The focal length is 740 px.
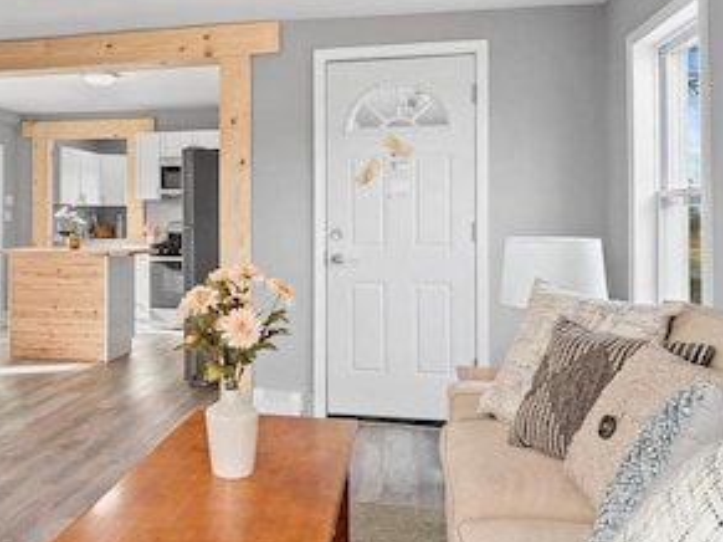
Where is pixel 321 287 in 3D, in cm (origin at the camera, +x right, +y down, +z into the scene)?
(-26, 8, 429)

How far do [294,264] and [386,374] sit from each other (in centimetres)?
80

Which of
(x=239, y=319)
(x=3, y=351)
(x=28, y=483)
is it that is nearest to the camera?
(x=239, y=319)

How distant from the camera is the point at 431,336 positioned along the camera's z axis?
430 cm

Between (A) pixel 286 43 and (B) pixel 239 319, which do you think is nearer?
(B) pixel 239 319

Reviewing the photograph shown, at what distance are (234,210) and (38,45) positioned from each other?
5.39 ft

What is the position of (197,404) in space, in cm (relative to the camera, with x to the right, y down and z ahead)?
(-103, 81, 450)

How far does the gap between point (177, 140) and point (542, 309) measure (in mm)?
5678

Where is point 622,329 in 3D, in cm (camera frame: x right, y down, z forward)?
(77, 17, 248)

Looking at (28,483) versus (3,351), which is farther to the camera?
(3,351)

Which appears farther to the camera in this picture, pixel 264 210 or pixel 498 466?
pixel 264 210

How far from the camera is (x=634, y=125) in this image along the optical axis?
364cm

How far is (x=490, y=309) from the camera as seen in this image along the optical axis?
14.0 ft

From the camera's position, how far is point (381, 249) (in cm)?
427

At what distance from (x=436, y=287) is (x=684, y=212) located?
128 cm

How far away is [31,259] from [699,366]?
4.89m

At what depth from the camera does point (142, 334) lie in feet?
23.3

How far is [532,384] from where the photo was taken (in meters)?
2.43

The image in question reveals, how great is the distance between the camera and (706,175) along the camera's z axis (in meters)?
2.88

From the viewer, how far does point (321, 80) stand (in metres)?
4.19

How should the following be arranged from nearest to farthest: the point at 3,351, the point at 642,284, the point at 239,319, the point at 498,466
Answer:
the point at 239,319
the point at 498,466
the point at 642,284
the point at 3,351

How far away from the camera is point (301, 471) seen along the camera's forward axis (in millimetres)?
1984

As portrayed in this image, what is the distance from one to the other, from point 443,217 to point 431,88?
724 millimetres
